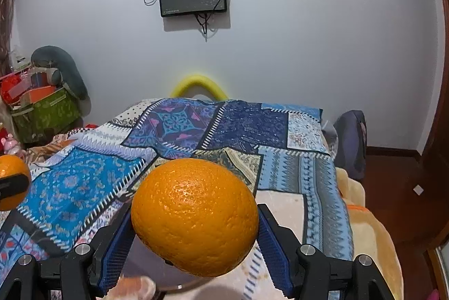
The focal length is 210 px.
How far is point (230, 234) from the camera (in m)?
0.083
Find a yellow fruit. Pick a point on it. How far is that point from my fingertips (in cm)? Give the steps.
Where the fingertips would meet: at (195, 214), depth ≈ 12.9 cm
Yellow fruit: at (192, 212), depth ≈ 8.4 cm
Forward = object depth − fingertip depth = 8.4 − 12.9 = -4.5 cm
Right of the fingertips ≈ -0.1 cm
Down from the fingertips ≈ -1.4 cm
Distance = √(forward² + right² + down²) = √((-4.5)² + (-0.1)² + (-1.4)²) = 4.7 cm
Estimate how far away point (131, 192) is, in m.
0.395
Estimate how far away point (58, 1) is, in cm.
107.0
